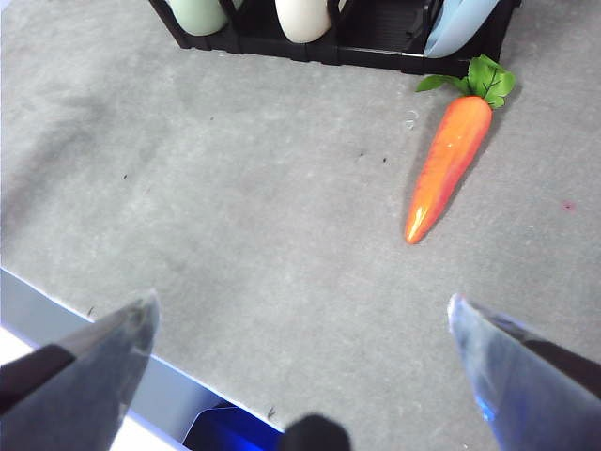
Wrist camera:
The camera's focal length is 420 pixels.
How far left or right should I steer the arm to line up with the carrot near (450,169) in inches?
right: 4.7

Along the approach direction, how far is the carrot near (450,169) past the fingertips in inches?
9.2

